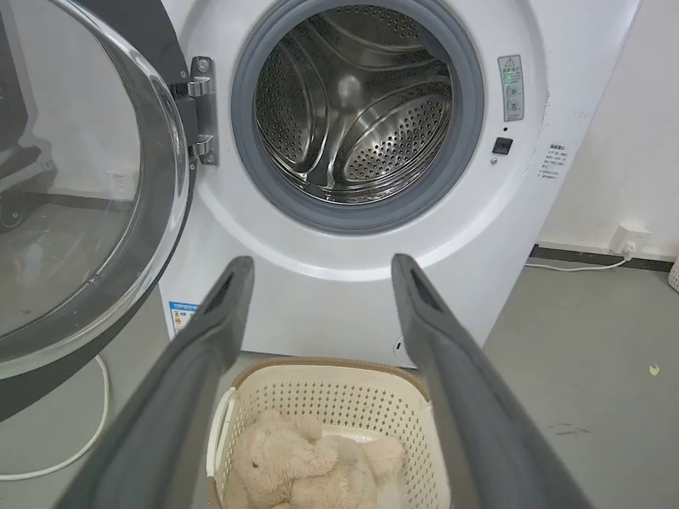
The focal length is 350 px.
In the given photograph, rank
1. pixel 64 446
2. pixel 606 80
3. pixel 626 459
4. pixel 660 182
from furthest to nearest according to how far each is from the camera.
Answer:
pixel 660 182, pixel 626 459, pixel 64 446, pixel 606 80

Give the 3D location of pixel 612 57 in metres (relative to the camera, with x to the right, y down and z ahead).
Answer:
(0.325, -0.235, 0.399)

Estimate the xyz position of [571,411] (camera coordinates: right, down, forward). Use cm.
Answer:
(47.0, 31.9, 70.6)

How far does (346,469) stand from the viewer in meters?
0.45

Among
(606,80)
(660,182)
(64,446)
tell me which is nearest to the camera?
(606,80)

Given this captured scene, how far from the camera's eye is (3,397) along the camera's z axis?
25.0 cm

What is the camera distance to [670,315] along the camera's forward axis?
1002 millimetres

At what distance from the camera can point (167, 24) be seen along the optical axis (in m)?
0.34

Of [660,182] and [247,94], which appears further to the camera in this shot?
[660,182]

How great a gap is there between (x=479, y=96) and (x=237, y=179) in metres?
0.35

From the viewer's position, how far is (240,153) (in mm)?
490

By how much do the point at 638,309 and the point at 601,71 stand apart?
90.9 centimetres

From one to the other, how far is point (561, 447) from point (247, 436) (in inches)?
22.03

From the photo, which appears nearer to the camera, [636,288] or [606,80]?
[606,80]

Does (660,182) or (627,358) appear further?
(660,182)

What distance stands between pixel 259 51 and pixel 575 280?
1.14m

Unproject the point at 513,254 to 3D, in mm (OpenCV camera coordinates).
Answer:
(272, 0, 552)

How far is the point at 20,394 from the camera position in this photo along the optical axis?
0.26 meters

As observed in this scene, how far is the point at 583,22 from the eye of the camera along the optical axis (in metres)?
0.38

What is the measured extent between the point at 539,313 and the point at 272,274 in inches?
30.13

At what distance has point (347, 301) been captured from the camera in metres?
0.61

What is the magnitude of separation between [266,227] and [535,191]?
1.326ft

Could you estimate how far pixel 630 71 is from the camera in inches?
34.62
